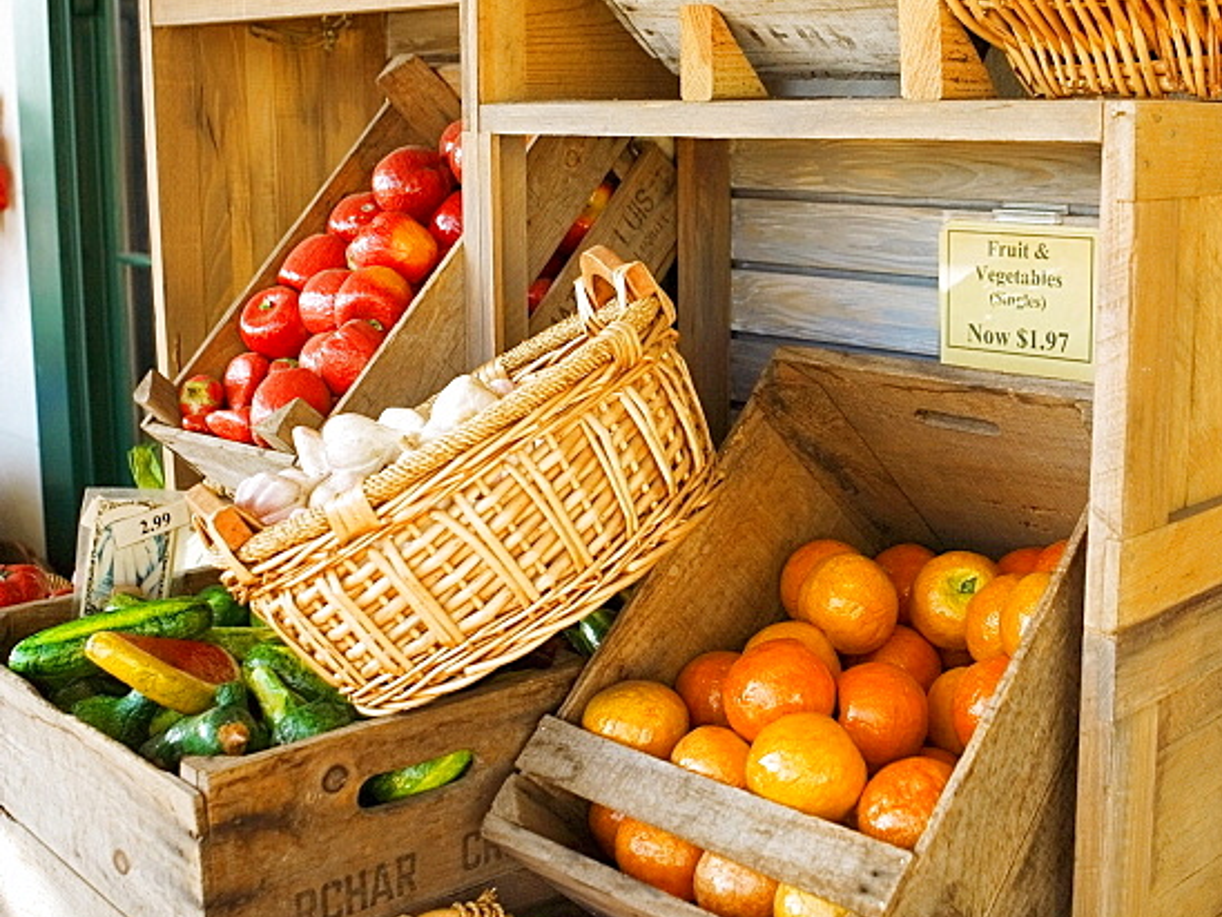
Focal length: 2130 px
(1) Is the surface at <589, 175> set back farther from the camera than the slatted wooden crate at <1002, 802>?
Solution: Yep.
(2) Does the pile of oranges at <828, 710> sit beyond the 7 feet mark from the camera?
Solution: Nope.
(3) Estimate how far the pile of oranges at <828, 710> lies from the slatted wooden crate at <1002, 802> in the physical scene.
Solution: Estimated: 0.7 feet.
